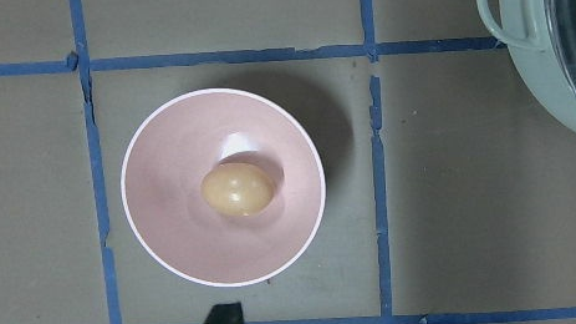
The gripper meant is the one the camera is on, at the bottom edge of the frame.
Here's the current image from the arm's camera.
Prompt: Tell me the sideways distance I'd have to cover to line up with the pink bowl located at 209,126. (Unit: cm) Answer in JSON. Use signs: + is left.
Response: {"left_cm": 14.6}

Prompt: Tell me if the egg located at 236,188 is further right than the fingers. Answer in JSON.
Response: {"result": false}

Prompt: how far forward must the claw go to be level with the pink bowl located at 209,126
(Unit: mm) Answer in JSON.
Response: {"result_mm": 310}

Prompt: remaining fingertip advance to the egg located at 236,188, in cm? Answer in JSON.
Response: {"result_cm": 28.1}

